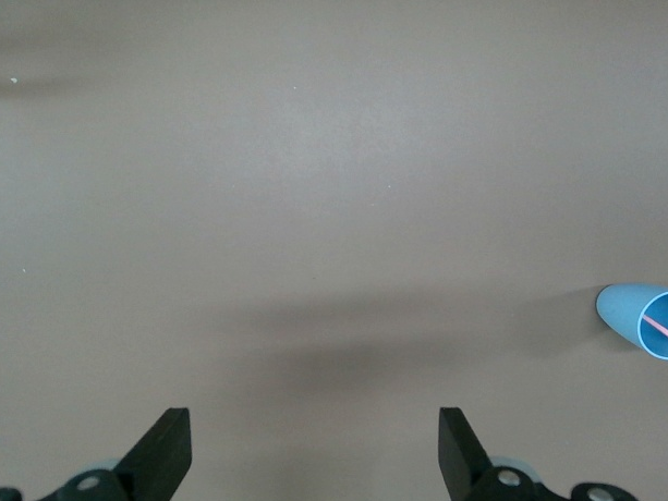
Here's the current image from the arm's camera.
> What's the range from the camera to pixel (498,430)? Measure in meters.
0.586 m.
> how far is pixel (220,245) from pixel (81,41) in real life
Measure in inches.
11.7 in.
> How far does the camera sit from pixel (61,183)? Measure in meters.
0.552 m.
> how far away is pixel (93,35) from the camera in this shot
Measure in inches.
20.5 in.
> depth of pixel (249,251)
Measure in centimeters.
55.7 cm.
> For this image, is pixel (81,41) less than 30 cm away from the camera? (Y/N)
N.
